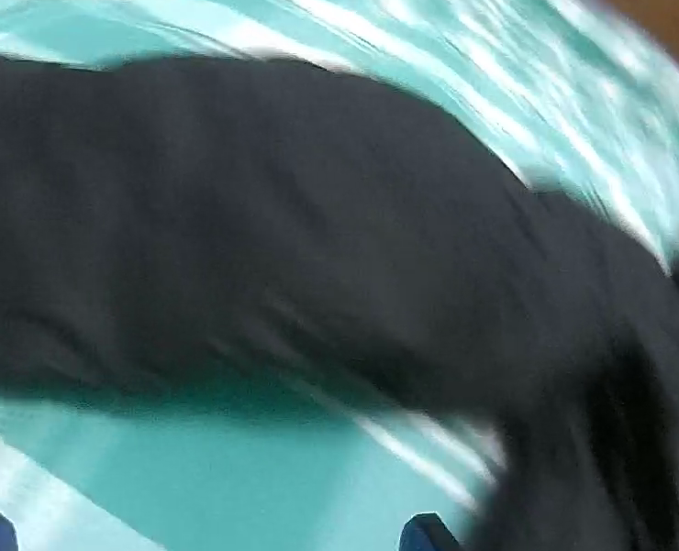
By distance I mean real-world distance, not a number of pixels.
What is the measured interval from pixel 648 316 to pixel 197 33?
34.4 cm

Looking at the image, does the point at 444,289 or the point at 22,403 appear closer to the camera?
the point at 22,403

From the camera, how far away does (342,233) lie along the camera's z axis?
18.3cm

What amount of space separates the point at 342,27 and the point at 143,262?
1.258 feet

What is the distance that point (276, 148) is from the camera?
0.637 feet

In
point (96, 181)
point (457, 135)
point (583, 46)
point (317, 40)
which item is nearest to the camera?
point (96, 181)

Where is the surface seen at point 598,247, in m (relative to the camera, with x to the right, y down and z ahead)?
(0.174, -0.024, 0.350)

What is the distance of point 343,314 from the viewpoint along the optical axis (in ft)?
0.566

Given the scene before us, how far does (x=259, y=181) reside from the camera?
0.183 m

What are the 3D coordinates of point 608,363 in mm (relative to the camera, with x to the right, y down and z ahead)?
(128, 35, 242)

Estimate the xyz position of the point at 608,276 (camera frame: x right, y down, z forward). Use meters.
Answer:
(0.175, -0.006, 0.337)

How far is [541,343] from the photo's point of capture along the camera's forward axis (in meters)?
0.235

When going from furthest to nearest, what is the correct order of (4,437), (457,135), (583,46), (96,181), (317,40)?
(583,46)
(317,40)
(457,135)
(96,181)
(4,437)

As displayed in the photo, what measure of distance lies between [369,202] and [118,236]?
0.277ft

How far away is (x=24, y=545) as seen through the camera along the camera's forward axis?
11.7cm

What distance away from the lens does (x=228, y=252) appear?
16.8 cm

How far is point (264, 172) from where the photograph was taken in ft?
0.610

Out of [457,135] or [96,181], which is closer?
[96,181]

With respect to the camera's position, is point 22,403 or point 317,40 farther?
point 317,40

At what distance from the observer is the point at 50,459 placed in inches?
5.31

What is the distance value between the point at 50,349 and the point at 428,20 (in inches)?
25.46

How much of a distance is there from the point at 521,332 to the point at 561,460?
58 mm

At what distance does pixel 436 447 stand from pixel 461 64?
48.4cm
